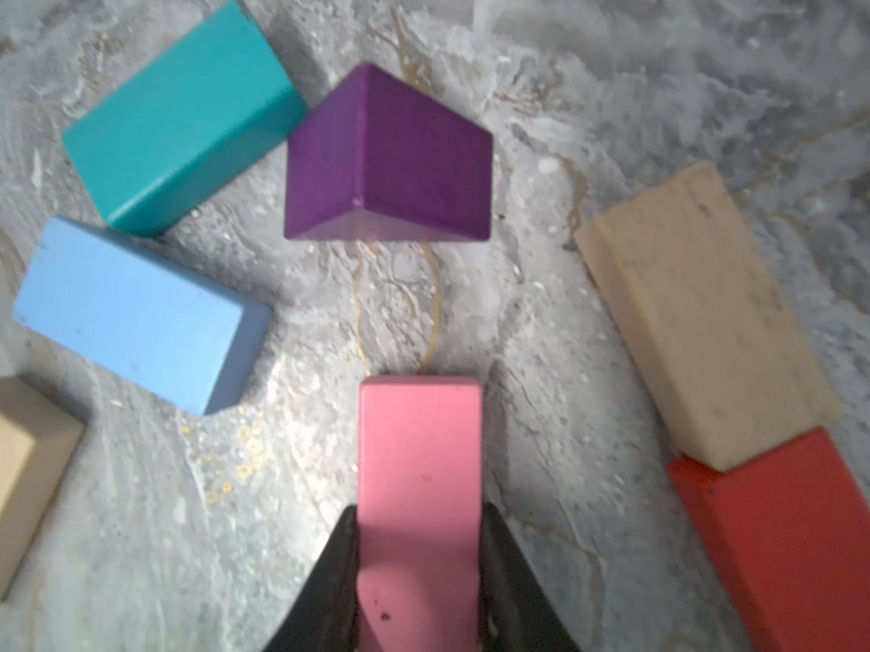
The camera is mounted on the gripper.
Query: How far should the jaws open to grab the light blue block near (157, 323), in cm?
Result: 2.9
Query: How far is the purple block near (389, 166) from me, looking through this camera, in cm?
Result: 7.7
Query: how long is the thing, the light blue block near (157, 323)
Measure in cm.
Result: 5.9
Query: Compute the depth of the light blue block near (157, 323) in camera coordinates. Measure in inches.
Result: 3.5
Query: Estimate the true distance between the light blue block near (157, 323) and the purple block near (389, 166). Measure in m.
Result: 0.066
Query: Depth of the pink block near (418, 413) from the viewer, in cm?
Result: 8.2
